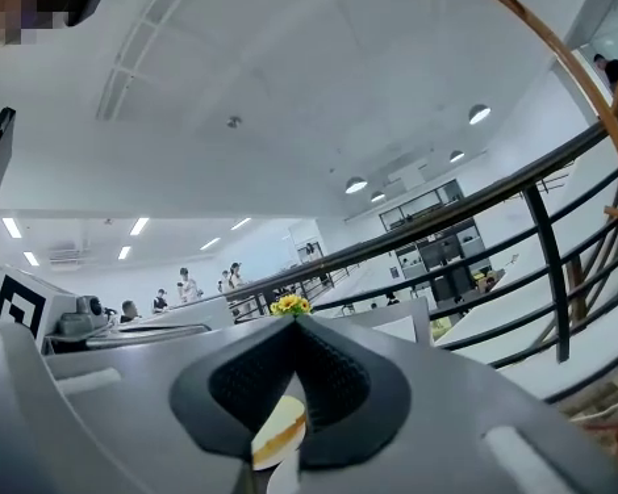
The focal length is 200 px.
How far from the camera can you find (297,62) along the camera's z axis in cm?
205.9

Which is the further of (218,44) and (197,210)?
(197,210)

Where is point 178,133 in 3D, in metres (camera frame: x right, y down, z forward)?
(-1.971, -1.666, 2.346)

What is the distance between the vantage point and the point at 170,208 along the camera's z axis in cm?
221.7

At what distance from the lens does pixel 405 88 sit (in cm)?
297.4

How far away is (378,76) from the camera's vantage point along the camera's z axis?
8.612 feet

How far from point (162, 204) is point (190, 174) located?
65.1cm

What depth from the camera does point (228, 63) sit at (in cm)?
175.2

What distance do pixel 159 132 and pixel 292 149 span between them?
8.200 ft

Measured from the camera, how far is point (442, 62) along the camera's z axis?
7.834 feet

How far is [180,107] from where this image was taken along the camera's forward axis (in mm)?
2036

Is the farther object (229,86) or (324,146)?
(324,146)

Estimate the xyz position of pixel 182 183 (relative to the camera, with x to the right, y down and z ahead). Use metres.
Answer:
(-1.771, -0.854, 2.382)

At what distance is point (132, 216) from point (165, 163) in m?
0.86

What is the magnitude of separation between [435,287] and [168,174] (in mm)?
7795

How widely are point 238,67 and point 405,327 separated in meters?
3.07

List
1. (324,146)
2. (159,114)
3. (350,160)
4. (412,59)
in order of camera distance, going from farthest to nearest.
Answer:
(350,160) → (324,146) → (412,59) → (159,114)

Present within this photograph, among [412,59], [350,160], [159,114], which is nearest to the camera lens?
[159,114]

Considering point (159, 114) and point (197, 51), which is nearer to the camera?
point (197, 51)

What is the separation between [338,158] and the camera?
4.61 m

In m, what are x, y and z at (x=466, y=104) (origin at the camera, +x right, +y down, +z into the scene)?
(4.025, -3.420, 3.505)

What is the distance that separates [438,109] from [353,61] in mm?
2883

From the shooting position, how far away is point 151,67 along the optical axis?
1.32 metres
